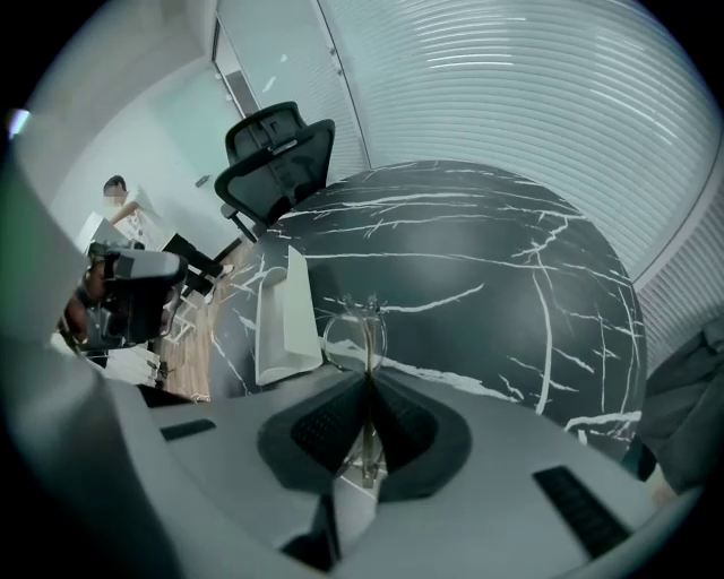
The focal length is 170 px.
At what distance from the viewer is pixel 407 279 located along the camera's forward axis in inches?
8.31

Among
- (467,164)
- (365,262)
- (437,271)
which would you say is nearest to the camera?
(437,271)

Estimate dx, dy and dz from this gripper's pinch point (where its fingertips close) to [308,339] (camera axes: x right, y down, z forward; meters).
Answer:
(-0.056, 0.004, 0.065)

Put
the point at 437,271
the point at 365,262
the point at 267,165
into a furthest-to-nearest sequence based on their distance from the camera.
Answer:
the point at 267,165, the point at 365,262, the point at 437,271

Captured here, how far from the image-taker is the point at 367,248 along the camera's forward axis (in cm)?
26.4

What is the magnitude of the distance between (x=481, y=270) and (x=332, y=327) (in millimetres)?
197

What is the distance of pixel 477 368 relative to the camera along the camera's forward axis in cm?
13.4

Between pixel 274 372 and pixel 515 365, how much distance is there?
0.247 metres

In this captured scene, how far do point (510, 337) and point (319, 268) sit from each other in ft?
0.875

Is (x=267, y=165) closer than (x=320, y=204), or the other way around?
(x=320, y=204)

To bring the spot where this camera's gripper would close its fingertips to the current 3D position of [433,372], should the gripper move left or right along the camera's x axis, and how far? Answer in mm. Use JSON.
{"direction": "right", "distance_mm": 69}

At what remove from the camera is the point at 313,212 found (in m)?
0.394

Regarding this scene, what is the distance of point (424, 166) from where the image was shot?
0.414 m

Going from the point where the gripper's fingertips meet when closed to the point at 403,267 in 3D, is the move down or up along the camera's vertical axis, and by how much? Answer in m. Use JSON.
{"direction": "up", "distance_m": 0.078}

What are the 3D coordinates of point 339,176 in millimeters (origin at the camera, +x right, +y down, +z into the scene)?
(-171, -681, 952)

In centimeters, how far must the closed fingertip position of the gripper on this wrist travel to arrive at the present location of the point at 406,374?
7.0

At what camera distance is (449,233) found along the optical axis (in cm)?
24.0

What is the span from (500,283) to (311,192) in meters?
0.900

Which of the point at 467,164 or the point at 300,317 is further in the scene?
the point at 467,164

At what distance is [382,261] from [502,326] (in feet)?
0.551

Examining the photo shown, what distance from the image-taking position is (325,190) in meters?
0.467

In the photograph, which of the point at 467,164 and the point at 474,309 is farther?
the point at 467,164

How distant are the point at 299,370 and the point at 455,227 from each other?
293 millimetres

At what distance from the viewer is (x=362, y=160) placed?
2.354 feet

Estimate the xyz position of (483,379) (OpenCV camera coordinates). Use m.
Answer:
(0.106, 0.086, 0.127)

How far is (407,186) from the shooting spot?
360 millimetres

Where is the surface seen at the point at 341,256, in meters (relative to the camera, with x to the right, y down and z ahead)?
(-0.042, -0.048, 0.268)
